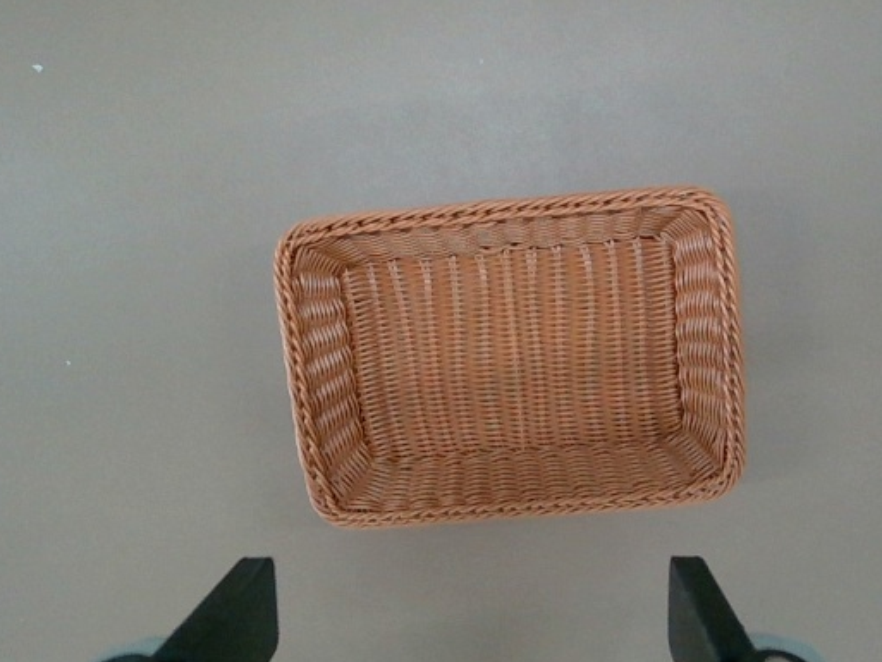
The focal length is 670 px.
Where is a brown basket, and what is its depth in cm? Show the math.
Position in the image: (497, 356)
Edge pixels: (290, 376), (740, 340)
Span in pixels = sqrt((740 - 290)^2 + (376 - 340)^2) = 451 px
Real span ≈ 33.7 cm
Distance from the camera = focal length * real span / span in pixels = 670 * 33.7 / 451 = 50.1 cm
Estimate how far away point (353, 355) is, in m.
0.56
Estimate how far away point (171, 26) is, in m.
0.53
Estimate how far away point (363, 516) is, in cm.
51.7
